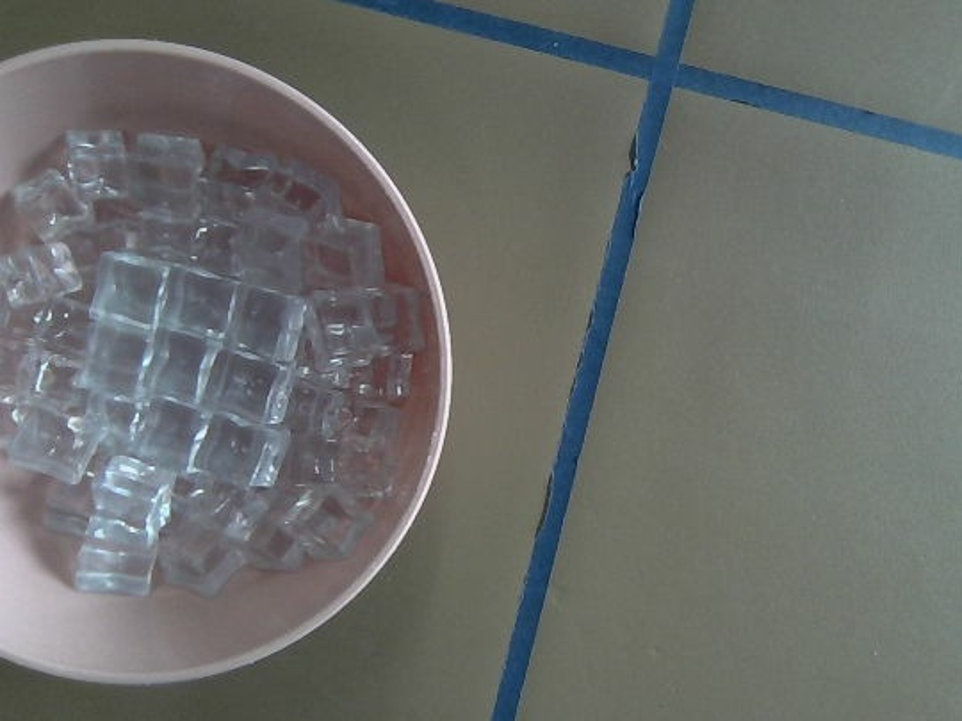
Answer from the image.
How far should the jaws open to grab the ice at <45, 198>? Approx. 19 mm
